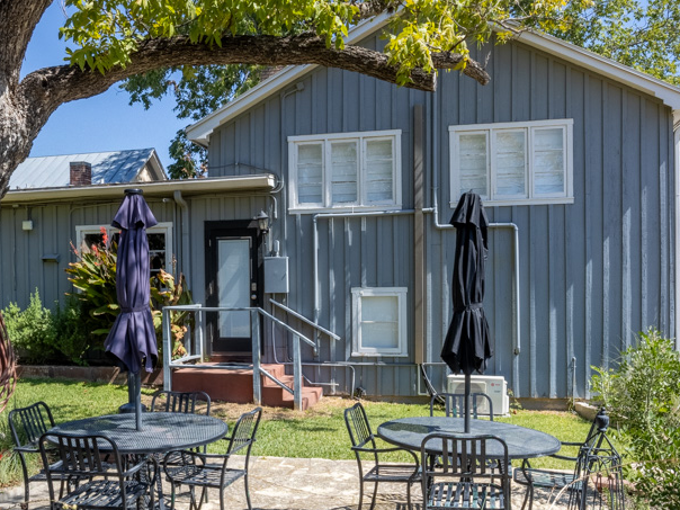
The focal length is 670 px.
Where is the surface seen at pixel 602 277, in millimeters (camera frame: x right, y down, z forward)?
(4000, 367, 10362)

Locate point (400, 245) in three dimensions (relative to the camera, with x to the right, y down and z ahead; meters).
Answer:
(0.98, -0.12, 11.11)

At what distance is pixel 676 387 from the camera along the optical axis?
221 inches

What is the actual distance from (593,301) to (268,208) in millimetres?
5504

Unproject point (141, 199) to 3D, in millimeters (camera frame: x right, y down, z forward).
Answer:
(-1564, -422, 5319)

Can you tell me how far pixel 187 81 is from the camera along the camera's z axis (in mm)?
21215

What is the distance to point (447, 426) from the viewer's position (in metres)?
4.91

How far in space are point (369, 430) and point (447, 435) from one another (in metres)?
1.21

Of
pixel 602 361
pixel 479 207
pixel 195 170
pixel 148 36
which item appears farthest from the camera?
pixel 195 170

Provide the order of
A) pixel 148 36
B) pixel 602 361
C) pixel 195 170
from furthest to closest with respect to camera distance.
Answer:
pixel 195 170
pixel 602 361
pixel 148 36

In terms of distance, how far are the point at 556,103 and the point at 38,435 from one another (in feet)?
28.8

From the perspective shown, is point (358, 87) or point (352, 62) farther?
point (358, 87)

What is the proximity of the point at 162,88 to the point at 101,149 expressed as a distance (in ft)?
8.45

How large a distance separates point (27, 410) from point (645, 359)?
18.9 ft

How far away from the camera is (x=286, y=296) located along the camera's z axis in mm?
11494

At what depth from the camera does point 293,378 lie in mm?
10713

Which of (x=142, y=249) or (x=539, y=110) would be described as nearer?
(x=142, y=249)

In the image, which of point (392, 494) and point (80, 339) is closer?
point (392, 494)

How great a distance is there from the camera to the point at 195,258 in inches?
475

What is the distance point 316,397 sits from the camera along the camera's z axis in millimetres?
10496

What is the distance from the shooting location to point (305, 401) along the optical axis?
33.3 feet

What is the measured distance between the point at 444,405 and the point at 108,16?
4831 mm

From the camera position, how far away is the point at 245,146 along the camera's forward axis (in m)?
12.0
